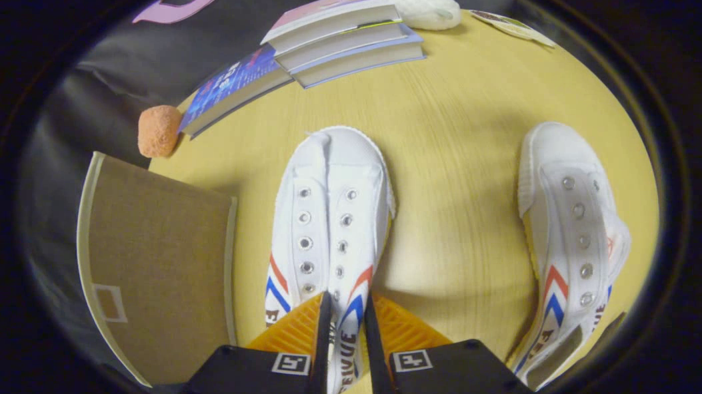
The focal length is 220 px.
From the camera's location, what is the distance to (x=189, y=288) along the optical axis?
0.153 m

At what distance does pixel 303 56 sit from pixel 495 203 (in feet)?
0.900

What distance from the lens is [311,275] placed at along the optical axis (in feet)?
0.444

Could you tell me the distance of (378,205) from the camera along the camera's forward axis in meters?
0.132

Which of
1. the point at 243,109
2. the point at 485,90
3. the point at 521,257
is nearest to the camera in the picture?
the point at 521,257

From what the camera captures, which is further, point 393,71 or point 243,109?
point 243,109

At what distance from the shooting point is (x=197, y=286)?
163 millimetres

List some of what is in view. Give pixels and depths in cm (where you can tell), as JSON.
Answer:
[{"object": "yellow wooden table", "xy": [449, 132], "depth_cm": 17.4}, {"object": "blue-covered book", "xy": [235, 89], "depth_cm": 26.9}, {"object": "small card", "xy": [511, 27]}, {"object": "white canvas shoe", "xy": [332, 232], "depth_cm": 13.7}, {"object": "orange sponge", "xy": [159, 130]}]

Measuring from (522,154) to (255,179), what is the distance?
0.277m

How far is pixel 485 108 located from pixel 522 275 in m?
0.173

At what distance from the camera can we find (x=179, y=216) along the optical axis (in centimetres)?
16.0

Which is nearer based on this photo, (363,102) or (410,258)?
(410,258)

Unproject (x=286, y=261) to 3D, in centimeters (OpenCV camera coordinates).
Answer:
(-4.4, 5.0, 13.9)

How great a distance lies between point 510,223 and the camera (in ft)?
0.449

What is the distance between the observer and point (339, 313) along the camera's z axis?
117mm

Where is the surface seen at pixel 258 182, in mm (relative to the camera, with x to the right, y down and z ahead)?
(-107, -21, 238)

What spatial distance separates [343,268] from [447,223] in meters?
0.089

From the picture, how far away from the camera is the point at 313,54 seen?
21.2 centimetres
